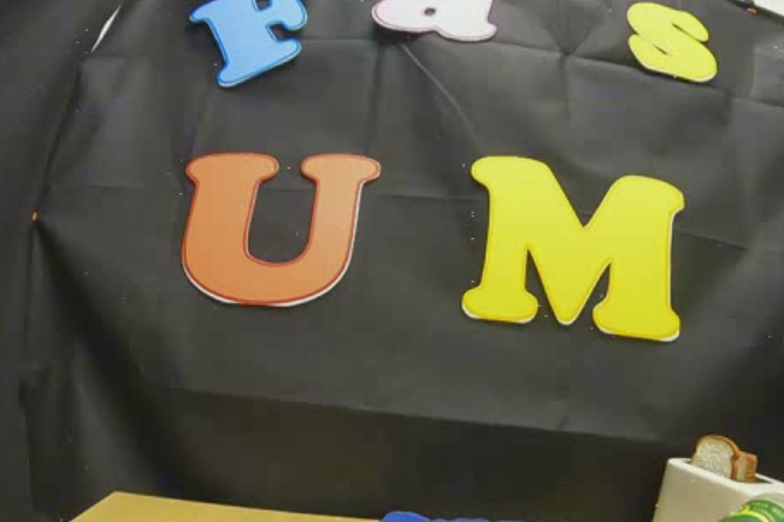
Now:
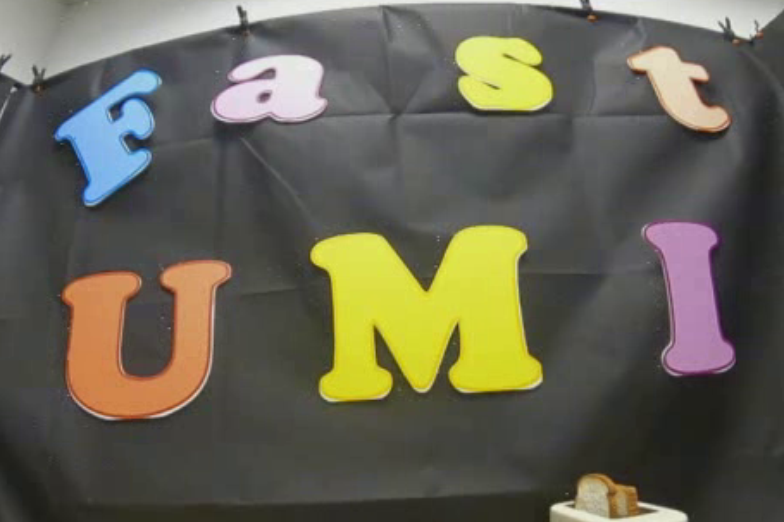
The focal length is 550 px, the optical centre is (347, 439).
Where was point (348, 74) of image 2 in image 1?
[518, 9]
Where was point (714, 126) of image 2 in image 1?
out of view
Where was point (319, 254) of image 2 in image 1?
[481, 169]
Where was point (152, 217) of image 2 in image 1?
[296, 107]
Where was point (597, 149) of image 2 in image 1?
[752, 131]
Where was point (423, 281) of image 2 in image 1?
[581, 216]
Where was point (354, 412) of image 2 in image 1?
[493, 332]
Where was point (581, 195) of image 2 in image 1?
[734, 170]
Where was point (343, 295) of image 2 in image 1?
[501, 214]
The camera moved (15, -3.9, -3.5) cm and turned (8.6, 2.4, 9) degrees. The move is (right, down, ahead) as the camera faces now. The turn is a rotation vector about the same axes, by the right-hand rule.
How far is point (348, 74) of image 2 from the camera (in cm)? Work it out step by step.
Same point in image 1: (518, 9)
Lens distortion: too large to triangulate
Depth by eye ≈ 87.2 cm
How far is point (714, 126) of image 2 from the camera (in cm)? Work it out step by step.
Same point in image 1: out of view, so can't triangulate
Depth by eye ≈ 75.3 cm
